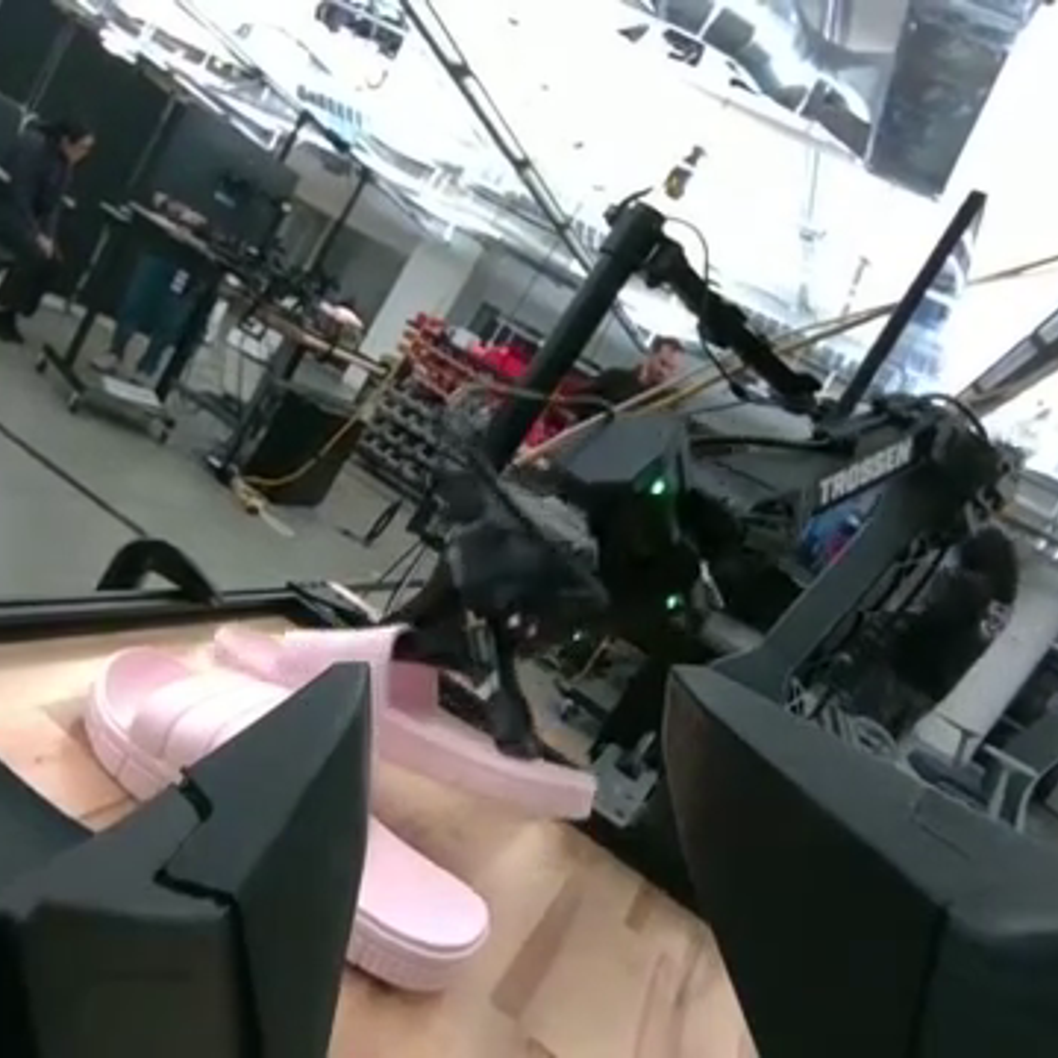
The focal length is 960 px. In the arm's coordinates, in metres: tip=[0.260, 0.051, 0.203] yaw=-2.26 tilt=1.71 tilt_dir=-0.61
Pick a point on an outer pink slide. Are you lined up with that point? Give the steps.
Outer pink slide: at (430, 745)
Spot straight below the gripper: below the image
Offset right in the image ≈ 0.071 m
Offset up in the image ≈ 0.373 m
Image right, in the arm's axes = (cos(yaw), sin(yaw)) = (cos(-2.26), sin(-2.26)) = (-0.636, -0.772)
Image up, in the arm's axes = (-sin(yaw), cos(yaw)) = (0.772, -0.636)
Move = offset right × image right + offset up × image up = 0.071 × (-0.636, -0.772) + 0.373 × (0.772, -0.636) = (0.243, -0.292) m
New position = tip + move = (0.260, 0.051) + (0.243, -0.292) = (0.503, -0.241) m
Distance to move = √(0.243² + (-0.292)²) = 0.380 m
Lined up (within 0.02 m)? 0.380 ≥ 0.02, so no
